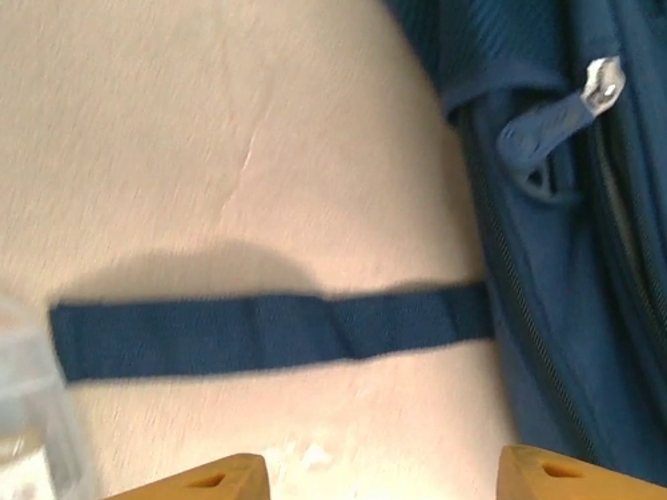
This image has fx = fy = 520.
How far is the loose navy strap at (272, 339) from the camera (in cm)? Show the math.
Physical size ~ 2.2 cm
Edges: (270, 295), (274, 369)
Apparent size = sqrt((274 - 270)**2 + (369 - 295)**2) = 74 px
Depth = focal length * physical size / apparent size = 520 * 2.2 / 74 = 15.5 cm
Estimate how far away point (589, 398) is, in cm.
16.5
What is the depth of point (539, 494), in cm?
7.2
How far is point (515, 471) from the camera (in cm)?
8.1
